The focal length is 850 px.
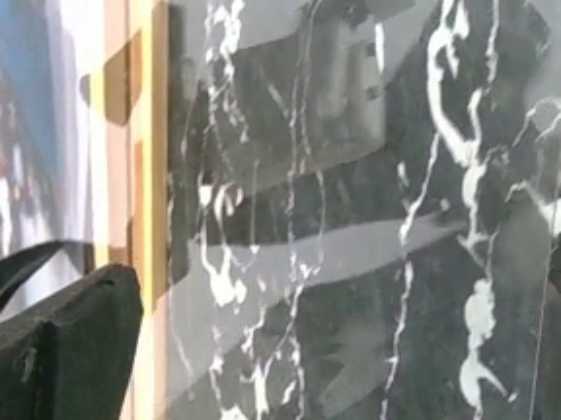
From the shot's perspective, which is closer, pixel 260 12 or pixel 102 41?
pixel 260 12

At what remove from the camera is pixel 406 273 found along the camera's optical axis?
7.39 inches

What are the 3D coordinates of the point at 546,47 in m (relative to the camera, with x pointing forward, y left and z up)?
(0.141, -0.046, 0.028)

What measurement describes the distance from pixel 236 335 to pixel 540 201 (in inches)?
5.64

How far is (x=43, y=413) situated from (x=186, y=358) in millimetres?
207

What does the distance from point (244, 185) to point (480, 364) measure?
0.103 meters

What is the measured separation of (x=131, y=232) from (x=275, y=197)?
103 mm

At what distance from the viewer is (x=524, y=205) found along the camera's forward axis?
0.152 m

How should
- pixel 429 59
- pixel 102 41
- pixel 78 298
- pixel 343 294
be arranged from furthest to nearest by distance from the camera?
pixel 102 41 > pixel 343 294 > pixel 429 59 > pixel 78 298

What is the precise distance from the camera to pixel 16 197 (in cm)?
49.3

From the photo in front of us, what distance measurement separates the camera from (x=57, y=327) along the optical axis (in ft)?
0.371

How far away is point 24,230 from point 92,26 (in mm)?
203

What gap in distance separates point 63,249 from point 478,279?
0.957 feet

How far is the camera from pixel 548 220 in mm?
147

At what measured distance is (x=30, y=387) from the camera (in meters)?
0.104

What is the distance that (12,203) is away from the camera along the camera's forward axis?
1.665 ft

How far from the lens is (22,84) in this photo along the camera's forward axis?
17.64 inches

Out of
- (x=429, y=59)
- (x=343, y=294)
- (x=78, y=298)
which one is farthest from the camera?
(x=343, y=294)

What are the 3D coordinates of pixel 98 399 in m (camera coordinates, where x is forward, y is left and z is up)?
(0.129, 0.026, -0.028)

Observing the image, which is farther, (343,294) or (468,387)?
(343,294)

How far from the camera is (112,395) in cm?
13.7

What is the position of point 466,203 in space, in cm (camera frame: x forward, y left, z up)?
(16.5, -3.7, 0.1)

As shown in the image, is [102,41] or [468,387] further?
[102,41]
